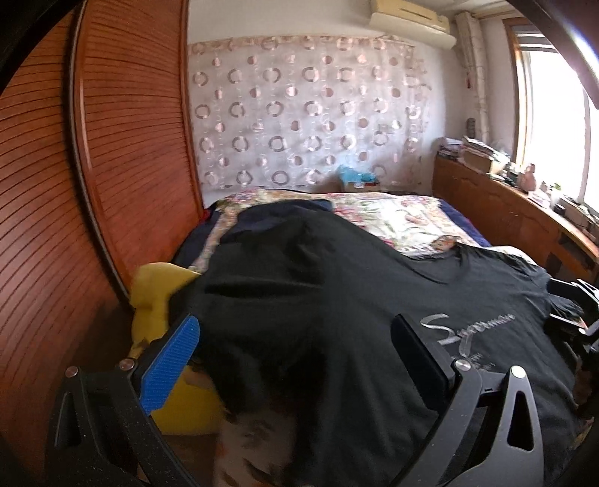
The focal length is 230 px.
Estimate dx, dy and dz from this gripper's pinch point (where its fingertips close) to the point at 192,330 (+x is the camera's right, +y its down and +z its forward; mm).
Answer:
(-50, 4, -29)

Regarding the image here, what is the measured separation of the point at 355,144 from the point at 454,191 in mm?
1000

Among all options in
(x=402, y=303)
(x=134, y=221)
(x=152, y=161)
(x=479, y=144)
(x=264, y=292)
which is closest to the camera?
(x=264, y=292)

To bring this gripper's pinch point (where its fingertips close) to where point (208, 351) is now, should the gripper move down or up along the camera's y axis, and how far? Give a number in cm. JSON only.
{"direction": "down", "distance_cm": 4.2}

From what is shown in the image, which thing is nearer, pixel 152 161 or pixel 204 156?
pixel 152 161

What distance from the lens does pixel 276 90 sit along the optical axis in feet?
5.156

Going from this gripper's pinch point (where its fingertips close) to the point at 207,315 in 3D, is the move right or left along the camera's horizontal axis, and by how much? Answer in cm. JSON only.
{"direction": "left", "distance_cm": 6.8}

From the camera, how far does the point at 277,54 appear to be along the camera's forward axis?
4.571ft

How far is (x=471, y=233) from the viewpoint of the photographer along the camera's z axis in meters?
1.016

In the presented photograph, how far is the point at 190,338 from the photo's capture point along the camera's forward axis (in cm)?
9.8

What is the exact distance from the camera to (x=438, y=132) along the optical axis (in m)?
1.715

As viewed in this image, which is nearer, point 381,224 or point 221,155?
point 381,224

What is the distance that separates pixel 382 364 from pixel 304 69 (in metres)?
2.074

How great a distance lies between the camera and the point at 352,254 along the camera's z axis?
0.252m

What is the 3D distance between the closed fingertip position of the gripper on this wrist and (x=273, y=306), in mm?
57

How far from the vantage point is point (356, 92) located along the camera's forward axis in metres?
1.587

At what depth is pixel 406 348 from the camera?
0.283ft

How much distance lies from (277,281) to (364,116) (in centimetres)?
202.3

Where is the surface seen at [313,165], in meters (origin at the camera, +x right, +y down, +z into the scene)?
(0.174, -0.765, 1.935)

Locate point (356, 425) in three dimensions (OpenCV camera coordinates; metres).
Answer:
(0.050, 0.137, 0.140)

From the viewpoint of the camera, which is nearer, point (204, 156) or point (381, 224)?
point (381, 224)

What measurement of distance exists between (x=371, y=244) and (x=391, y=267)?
0.135 feet

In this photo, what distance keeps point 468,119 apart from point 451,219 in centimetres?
152.5

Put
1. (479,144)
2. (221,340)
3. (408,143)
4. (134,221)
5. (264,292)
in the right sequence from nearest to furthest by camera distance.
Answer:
1. (221,340)
2. (264,292)
3. (134,221)
4. (479,144)
5. (408,143)

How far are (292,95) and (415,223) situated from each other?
4.654 feet

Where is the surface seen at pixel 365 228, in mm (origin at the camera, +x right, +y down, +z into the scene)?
(343, -113, 1058)

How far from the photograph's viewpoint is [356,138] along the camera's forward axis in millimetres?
1817
